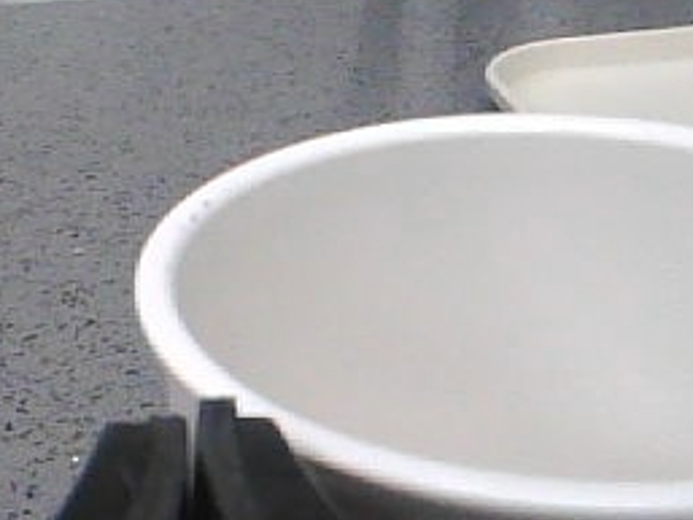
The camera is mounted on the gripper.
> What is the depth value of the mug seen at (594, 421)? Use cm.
19.2cm
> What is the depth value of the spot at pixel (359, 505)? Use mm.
125mm
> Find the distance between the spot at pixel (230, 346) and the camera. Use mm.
170mm
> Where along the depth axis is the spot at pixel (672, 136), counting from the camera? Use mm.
185mm
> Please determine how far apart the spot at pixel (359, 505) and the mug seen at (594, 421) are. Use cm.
7.5cm
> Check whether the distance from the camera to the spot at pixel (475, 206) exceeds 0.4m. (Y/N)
N
